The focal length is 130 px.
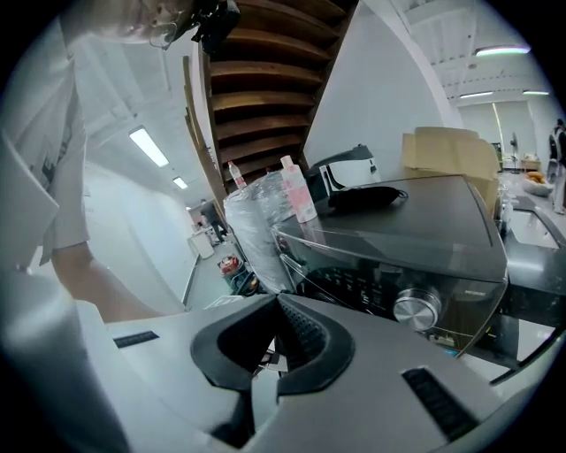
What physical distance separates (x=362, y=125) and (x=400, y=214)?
4.619ft

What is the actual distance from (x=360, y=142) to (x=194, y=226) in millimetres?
4672

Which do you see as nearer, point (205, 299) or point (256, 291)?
point (256, 291)

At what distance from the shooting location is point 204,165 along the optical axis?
1388 mm

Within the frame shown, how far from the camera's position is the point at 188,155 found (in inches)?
96.70

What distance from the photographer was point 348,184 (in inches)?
40.54

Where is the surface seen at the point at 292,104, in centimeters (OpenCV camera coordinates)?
(11.3, -125.9, 108.6)

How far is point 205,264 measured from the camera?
2929mm

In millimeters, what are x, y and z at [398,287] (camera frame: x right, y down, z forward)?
(154, 79, 134)

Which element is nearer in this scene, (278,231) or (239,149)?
(278,231)

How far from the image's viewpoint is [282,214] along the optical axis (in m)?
0.846

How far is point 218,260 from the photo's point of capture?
286.1 cm

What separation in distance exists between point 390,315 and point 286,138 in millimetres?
1899

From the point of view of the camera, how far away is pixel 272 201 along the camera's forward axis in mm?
815

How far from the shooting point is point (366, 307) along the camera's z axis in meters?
0.195

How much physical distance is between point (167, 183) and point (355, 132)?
462.7cm

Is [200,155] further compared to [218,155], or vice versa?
[200,155]
